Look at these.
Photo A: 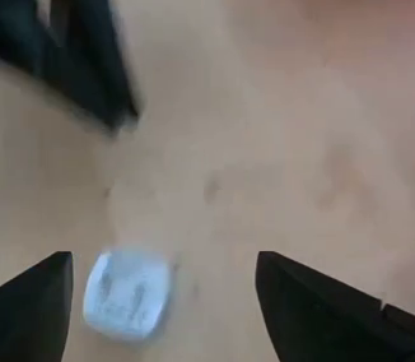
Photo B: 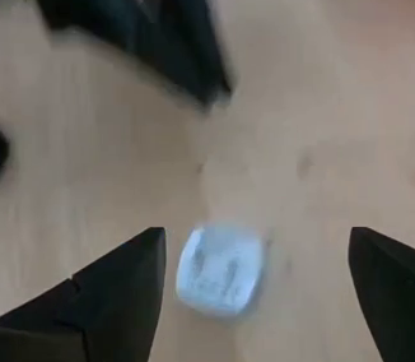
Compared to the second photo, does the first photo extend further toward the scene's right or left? Right.
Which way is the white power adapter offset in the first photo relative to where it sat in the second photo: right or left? Left.
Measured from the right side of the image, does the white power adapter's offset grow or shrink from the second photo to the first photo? Grow.
